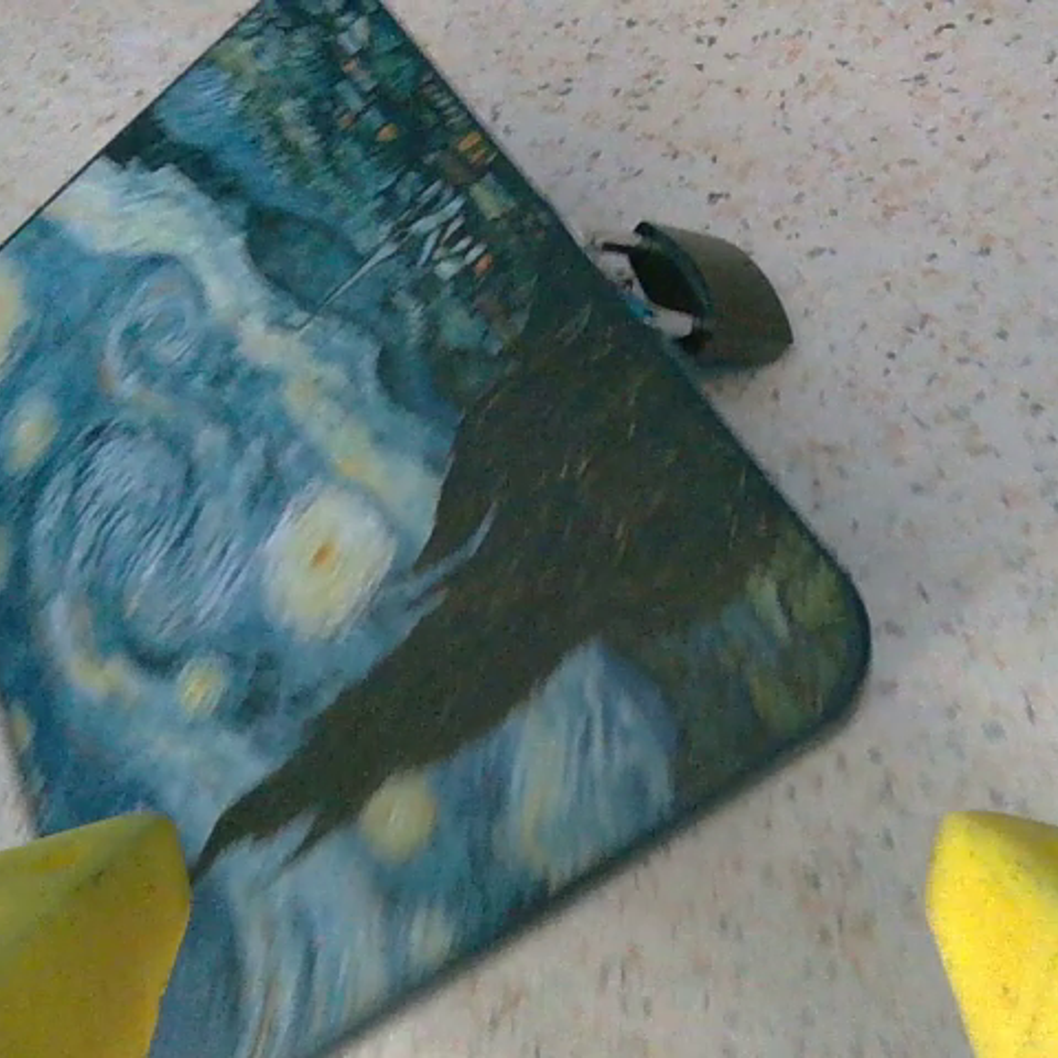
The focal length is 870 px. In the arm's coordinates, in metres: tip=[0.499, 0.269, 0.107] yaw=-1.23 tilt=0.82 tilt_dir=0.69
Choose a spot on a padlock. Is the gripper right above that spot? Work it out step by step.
Padlock: pixel (715, 292)
Going straight down, the gripper lands at: (598, 851)
Gap right in the picture ≈ 0.014 m
Gap up in the picture ≈ 0.104 m
Picture right, in the arm's axes = (cos(yaw), sin(yaw)) = (cos(-1.23), sin(-1.23)) = (0.334, -0.942)
Picture up, in the arm's axes = (-sin(yaw), cos(yaw)) = (0.942, 0.334)
Move = gap right × picture right + gap up × picture up = 0.014 × (0.334, -0.942) + 0.104 × (0.942, 0.334) = (0.103, 0.022) m
Goal = tip + move = (0.499, 0.269) + (0.103, 0.022) = (0.602, 0.291) m
Length of the move = √(0.103² + 0.022²) = 0.105 m
Lined up (within 0.02 m)? 0.105 ≥ 0.02, so no
